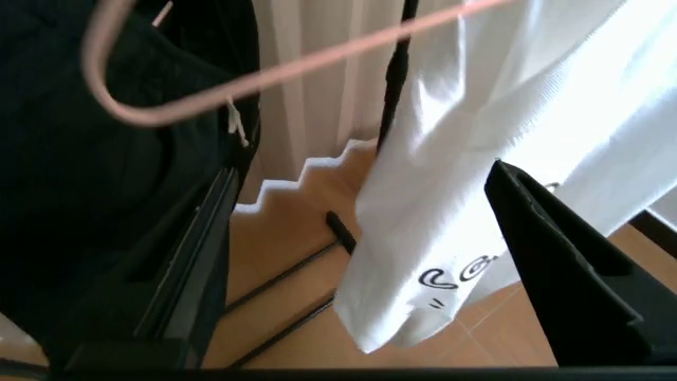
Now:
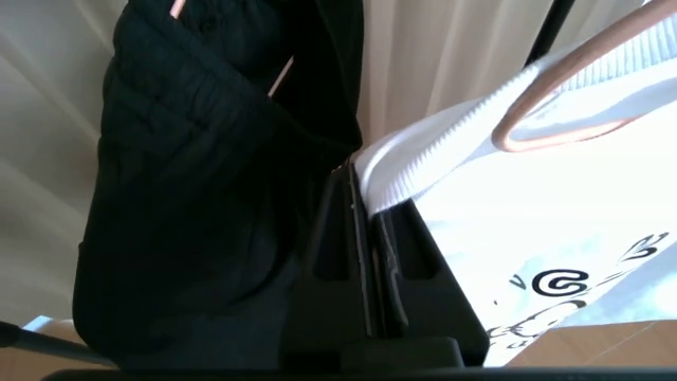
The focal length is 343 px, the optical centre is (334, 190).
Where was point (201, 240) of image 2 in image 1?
[64, 152]
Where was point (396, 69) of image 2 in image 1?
[296, 47]
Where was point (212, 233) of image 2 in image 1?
[76, 145]
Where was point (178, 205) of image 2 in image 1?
[29, 111]
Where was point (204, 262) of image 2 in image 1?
[72, 177]
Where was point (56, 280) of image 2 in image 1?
out of view
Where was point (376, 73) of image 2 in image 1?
[277, 52]
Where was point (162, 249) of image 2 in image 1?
[15, 158]
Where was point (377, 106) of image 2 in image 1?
[283, 86]
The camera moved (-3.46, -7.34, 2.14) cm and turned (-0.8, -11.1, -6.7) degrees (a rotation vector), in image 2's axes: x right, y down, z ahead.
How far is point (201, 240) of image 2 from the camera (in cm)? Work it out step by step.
Same point in image 1: (64, 152)
Lens distortion: small
Corrected for the turn = (64, 152) rotated by (0.8, 11.1, 6.7) degrees = (163, 128)
Parallax in y = 128 − 240 = -112 px
Pixels from centre = 128 − 190 = -62 px
Depth = (focal length × move down − pixels from centre × move ahead) / parallax = (343 × (-7.34) − (-62) × 2.14) / (-112) = (-2517.62 − (-132.68)) / (-112) = -2384.94 / (-112) = 21.3 cm
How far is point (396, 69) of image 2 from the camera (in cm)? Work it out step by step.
Same point in image 1: (296, 47)
Lens distortion: small
Corrected for the turn = (296, 47) rotated by (0.8, 11.1, 6.7) degrees = (380, 41)
Parallax in y = 41 − 69 = -28 px
Pixels from centre = 41 − 190 = -149 px
Depth = (focal length × move down − pixels from centre × move ahead) / parallax = (343 × (-7.34) − (-149) × 2.14) / (-28) = (-2517.62 − (-318.86)) / (-28) = -2198.76 / (-28) = 78.5 cm
